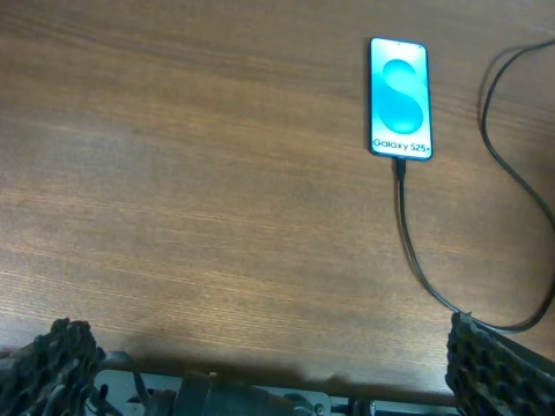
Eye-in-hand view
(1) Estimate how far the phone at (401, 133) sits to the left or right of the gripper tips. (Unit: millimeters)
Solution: 146 mm right
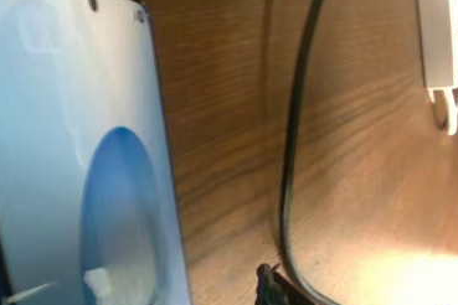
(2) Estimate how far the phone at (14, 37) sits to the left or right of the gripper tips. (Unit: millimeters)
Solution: 28 mm left
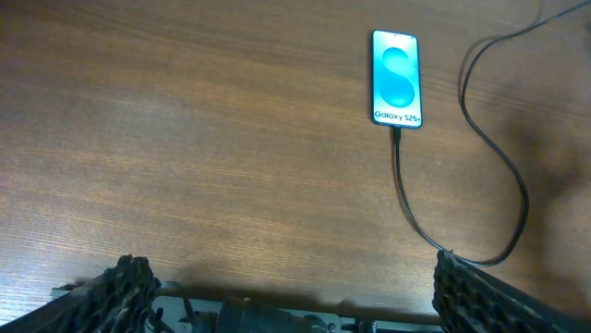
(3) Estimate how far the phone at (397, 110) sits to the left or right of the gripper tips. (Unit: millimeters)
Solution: 146 mm right
